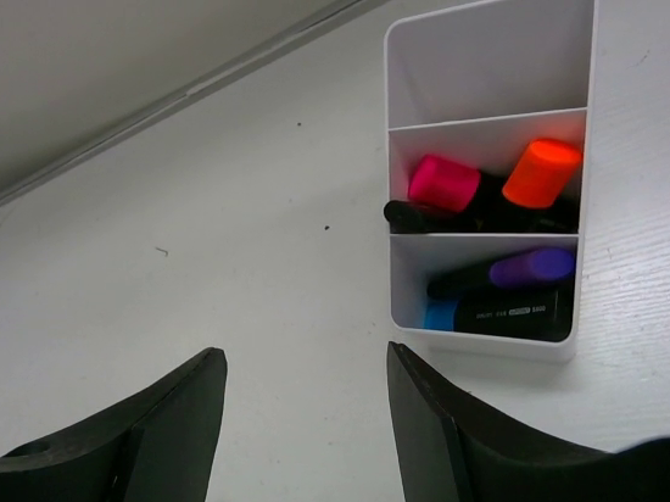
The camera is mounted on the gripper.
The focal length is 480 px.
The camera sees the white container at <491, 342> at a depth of 25.3 cm.
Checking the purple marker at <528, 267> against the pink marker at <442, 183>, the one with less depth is the purple marker.
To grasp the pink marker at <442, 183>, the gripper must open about 2.6 cm.
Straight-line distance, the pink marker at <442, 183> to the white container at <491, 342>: 9.0 cm.
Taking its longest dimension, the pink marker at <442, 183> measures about 4.7 cm.
